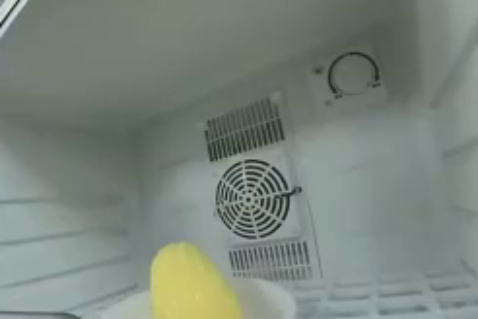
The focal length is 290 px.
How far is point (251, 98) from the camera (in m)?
0.293
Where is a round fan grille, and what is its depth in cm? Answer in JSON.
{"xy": [253, 191], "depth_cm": 29.2}
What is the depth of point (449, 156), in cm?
17.0
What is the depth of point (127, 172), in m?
0.389
